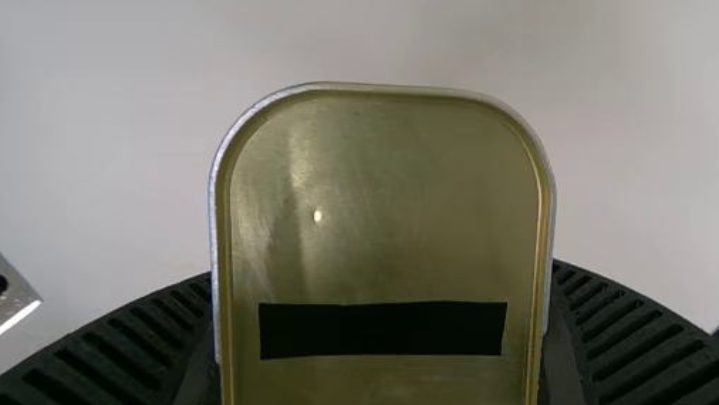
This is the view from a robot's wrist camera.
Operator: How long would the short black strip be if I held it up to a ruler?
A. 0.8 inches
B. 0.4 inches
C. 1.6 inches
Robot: C.
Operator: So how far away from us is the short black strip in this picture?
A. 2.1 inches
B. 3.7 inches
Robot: B.
